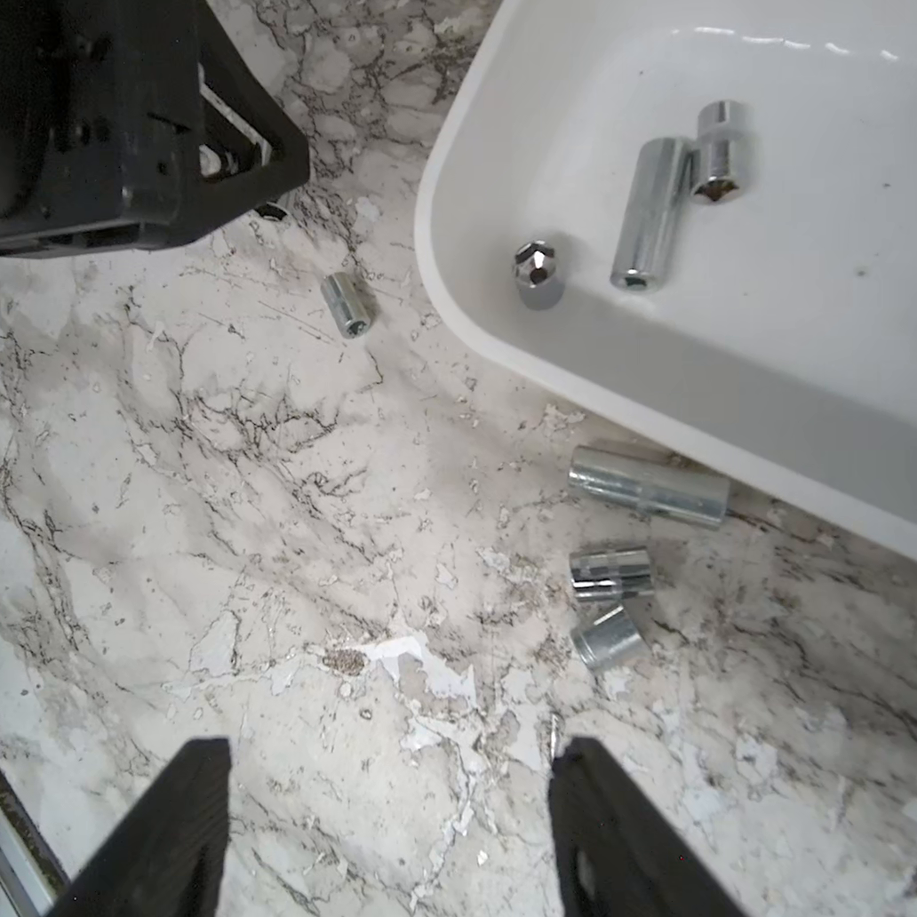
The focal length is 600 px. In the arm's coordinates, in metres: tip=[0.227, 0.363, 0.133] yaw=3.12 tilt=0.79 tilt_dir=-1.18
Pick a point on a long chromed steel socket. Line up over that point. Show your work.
Long chromed steel socket: pixel (639, 484)
Going straight down, the gripper lands at: (513, 683)
Gap right in the picture ≈ 0.046 m
Gap up in the picture ≈ 0.060 m
Picture right, in the arm's axes = (cos(yaw), sin(yaw)) = (cos(3.12), sin(3.12)) = (-1.000, 0.022)
Picture up, in the arm's axes = (-sin(yaw), cos(yaw)) = (-0.022, -1.000)
Move = gap right × picture right + gap up × picture up = 0.046 × (-1.000, 0.022) + 0.060 × (-0.022, -1.000) = (-0.047, -0.059) m
Goal = tip + move = (0.227, 0.363) + (-0.047, -0.059) = (0.180, 0.304) m
Length of the move = √((-0.047)² + (-0.059)²) = 0.075 m
Lined up to begin with (within 0.02 m)? 0.075 ≥ 0.02, so no
